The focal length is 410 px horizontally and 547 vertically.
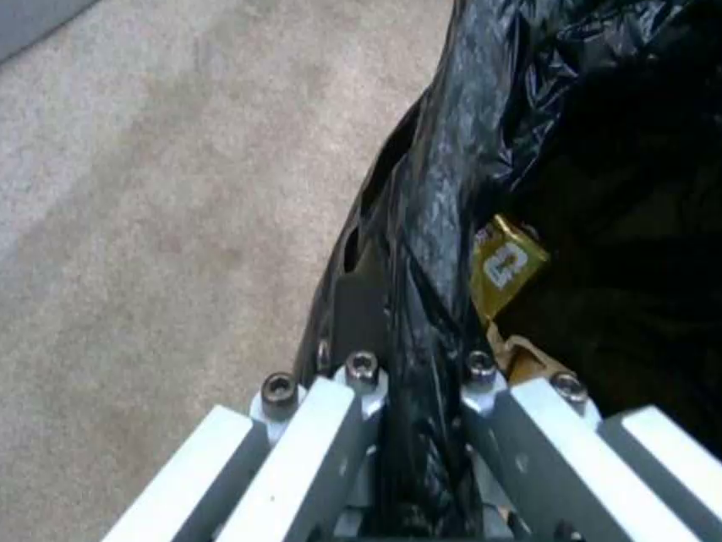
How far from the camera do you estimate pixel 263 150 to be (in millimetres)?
535

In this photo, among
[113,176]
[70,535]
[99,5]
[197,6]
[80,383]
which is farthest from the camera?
[197,6]

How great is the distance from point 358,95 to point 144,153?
1.044 feet

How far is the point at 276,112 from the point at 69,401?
36.0 centimetres

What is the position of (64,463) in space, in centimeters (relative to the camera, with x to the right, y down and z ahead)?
(-23.9, 11.7, 32.9)

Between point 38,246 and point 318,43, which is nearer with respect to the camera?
point 38,246

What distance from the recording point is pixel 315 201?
53.0cm

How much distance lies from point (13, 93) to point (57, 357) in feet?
0.823

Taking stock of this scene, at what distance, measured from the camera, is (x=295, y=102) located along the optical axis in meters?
0.593

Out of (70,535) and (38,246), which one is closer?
(70,535)

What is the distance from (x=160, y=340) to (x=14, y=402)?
0.375ft

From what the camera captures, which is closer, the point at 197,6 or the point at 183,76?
the point at 183,76

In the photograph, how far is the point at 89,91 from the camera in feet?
1.579

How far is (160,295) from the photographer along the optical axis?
411mm

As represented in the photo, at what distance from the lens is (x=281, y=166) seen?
53.4 centimetres

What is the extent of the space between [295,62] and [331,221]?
8.95 inches

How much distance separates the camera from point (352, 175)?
57.4 cm

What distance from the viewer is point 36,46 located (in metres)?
0.481

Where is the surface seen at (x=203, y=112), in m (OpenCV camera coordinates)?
(-0.202, -0.152, 0.527)

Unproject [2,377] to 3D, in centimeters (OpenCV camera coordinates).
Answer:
(-29.9, 6.7, 33.9)

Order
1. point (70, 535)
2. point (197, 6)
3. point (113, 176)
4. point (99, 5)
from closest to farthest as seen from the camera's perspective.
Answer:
1. point (70, 535)
2. point (113, 176)
3. point (99, 5)
4. point (197, 6)

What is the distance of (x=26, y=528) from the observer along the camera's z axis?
0.305 m

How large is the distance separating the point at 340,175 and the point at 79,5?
36.8 cm
